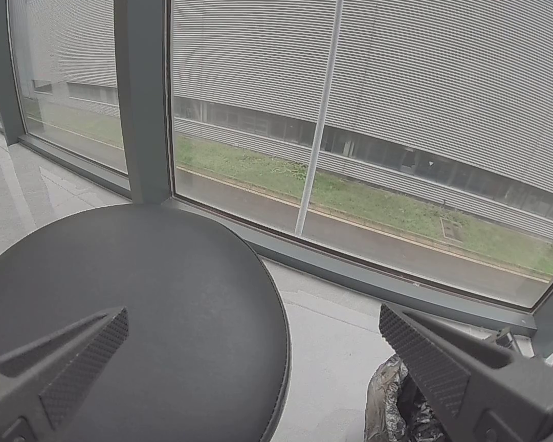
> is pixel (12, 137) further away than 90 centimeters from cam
yes
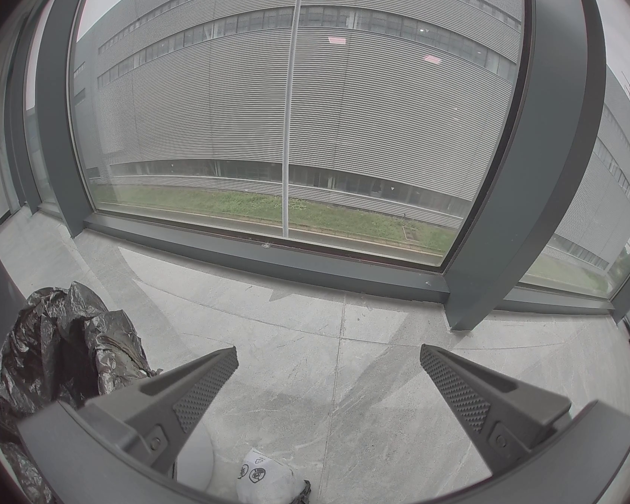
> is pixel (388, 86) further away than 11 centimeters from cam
yes
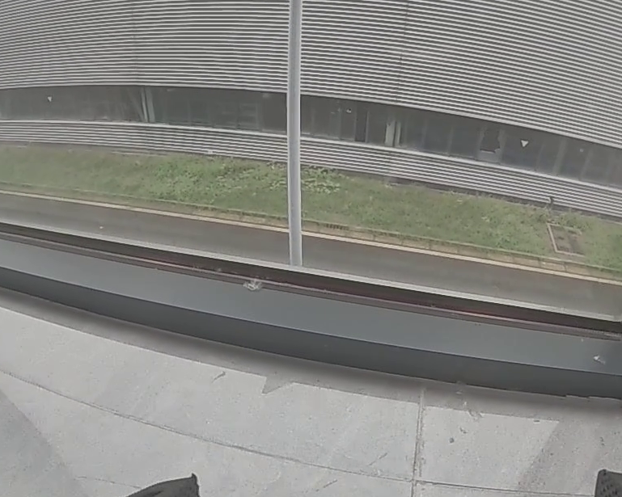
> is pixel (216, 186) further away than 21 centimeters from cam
yes
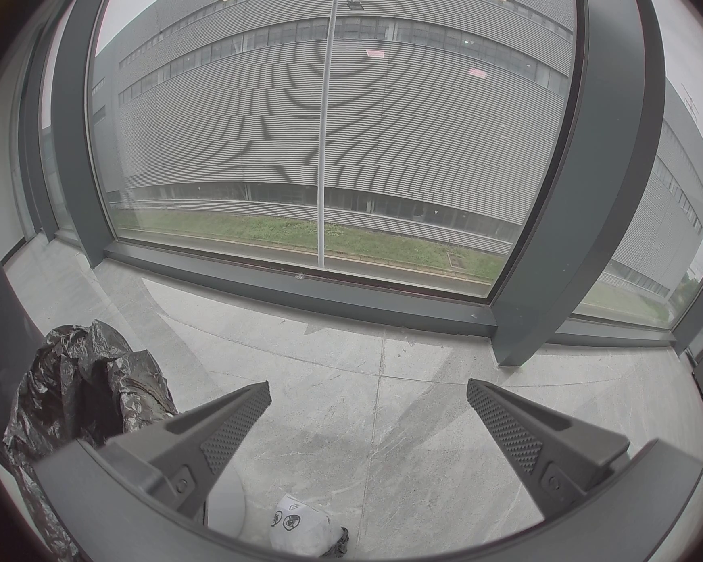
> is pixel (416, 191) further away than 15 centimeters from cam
yes
